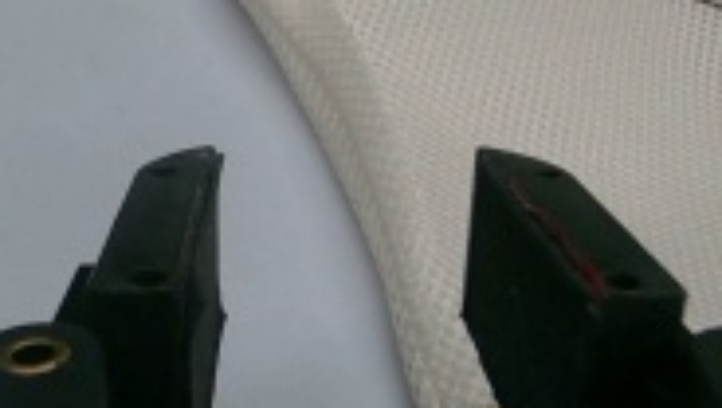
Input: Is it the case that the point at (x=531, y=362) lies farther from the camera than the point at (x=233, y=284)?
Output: No
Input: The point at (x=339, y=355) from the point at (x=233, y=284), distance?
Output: I get 3.3 centimeters.
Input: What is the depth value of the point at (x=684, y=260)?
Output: 25.7 centimeters from the camera.
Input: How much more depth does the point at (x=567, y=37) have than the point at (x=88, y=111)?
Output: It's 6.1 centimeters deeper.
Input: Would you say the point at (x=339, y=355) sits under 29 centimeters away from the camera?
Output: Yes
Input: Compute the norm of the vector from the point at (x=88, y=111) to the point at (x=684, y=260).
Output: Best guess: 18.0 centimeters.
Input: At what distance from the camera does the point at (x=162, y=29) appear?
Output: 27.8 centimeters, roughly.
